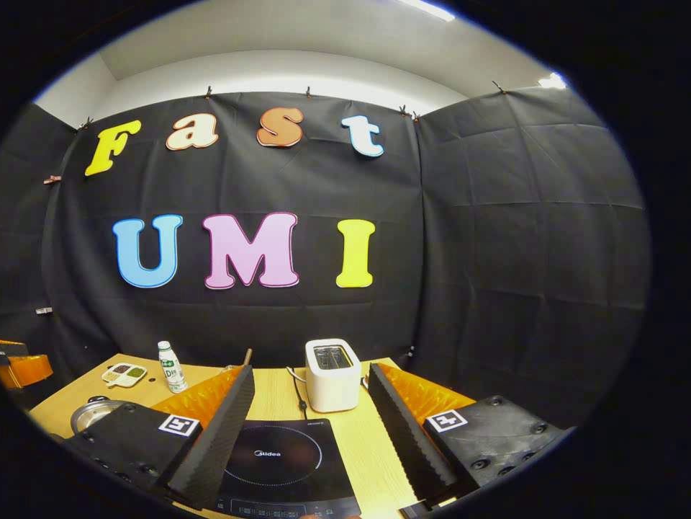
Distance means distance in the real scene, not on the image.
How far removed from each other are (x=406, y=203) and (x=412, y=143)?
18.71 inches

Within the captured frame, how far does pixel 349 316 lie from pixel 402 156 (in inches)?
38.57

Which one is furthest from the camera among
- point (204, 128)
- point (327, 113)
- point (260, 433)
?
point (327, 113)

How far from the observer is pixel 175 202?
0.73 meters

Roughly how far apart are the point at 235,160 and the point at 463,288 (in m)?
1.17

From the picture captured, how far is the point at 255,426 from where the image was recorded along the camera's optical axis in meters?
0.36

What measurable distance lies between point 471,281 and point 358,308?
53.3 cm

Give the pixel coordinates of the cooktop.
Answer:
(286, 461)

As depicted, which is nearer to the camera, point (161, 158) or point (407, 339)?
point (161, 158)

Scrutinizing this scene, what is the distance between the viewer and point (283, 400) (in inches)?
21.75

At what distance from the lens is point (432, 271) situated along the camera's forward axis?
1093 millimetres

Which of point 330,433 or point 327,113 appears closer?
point 330,433

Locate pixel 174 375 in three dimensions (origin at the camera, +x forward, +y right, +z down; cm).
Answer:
(46.3, -49.7, 40.3)

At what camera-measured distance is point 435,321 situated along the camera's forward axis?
3.413ft

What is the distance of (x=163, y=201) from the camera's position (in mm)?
702

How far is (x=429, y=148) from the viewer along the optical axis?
3.634 feet

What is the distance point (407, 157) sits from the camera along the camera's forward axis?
3.737 feet

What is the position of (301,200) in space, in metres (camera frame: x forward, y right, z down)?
(0.923, -0.179, -0.283)
